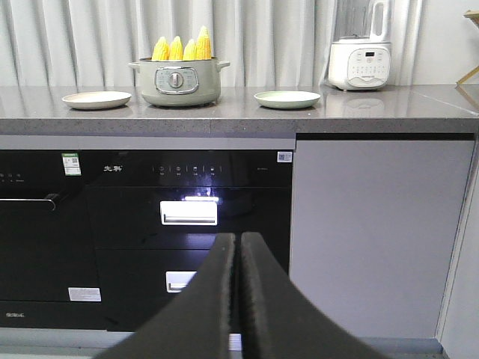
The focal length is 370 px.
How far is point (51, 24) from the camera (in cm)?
151.7
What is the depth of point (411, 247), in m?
1.083
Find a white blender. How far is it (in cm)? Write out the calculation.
Location: (360, 56)
Edges: (332, 44), (390, 45)
Size in the image = √((390 − 332)² + (45 − 44)²) = 58 px
Real size ≈ 19.9 cm
Depth = focal length × real size ÷ size in the image = 370 × 19.9 ÷ 58 = 126.9 cm
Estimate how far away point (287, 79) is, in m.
1.562
